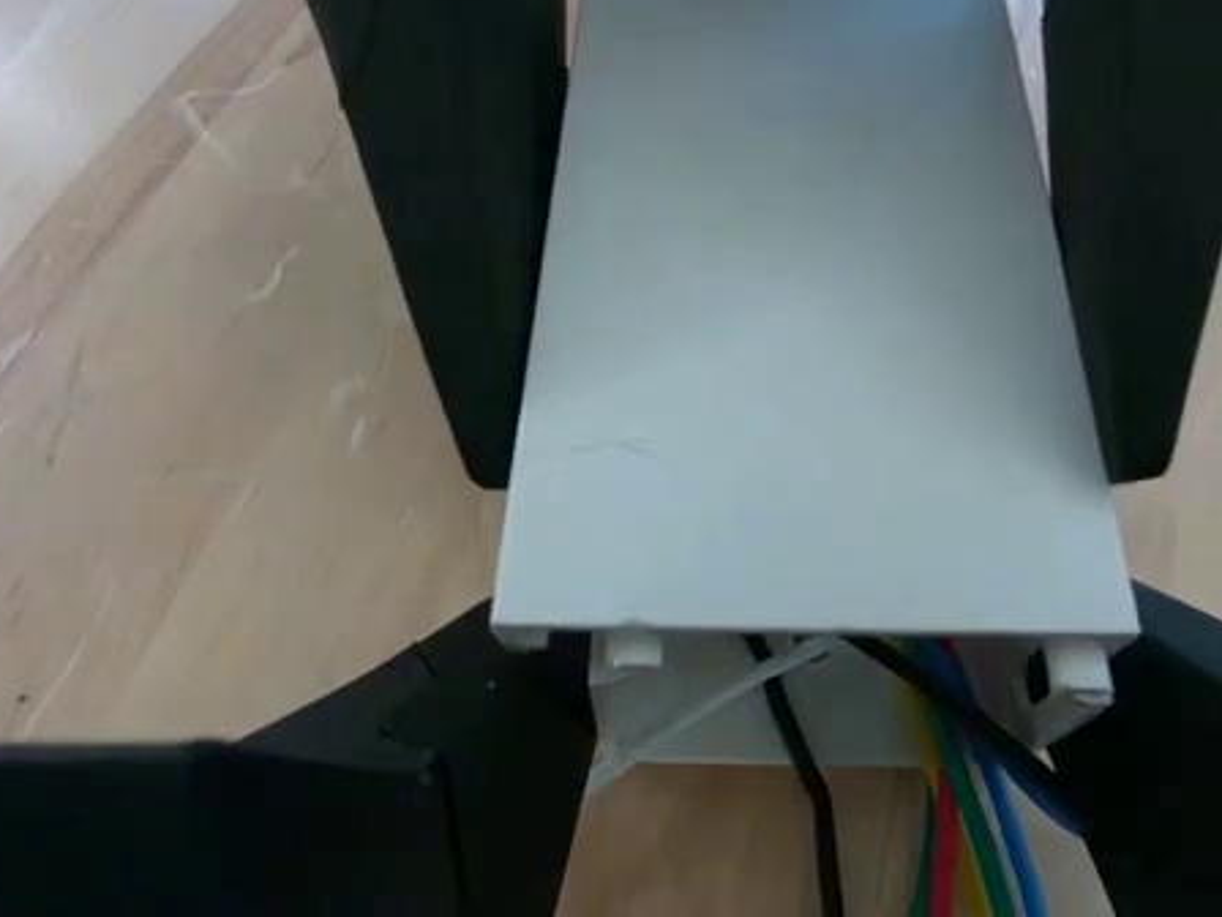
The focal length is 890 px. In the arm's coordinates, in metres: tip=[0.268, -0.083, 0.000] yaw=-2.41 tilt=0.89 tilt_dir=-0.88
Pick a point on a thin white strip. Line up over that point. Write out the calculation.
Thin white strip: at (696, 713)
Where the gripper would land: (790, 589)
Gap right in the image ≈ -0.011 m
Gap up in the image ≈ -0.014 m
Image right, in the arm's axes = (cos(yaw), sin(yaw)) = (cos(-2.41), sin(-2.41)) = (-0.744, -0.668)
Image up, in the arm's axes = (-sin(yaw), cos(yaw)) = (0.668, -0.744)
Move = gap right * image right + gap up * image up = -0.011 * (-0.744, -0.668) + (-0.014) * (0.668, -0.744) = (-0.001, 0.018) m
New position = tip + move = (0.268, -0.083) + (-0.001, 0.018) = (0.267, -0.065) m
Distance to move = sqrt((-0.001)^2 + 0.018^2) = 0.018 m
Already lined up (within 0.02 m)? 0.018 < 0.02, so yes
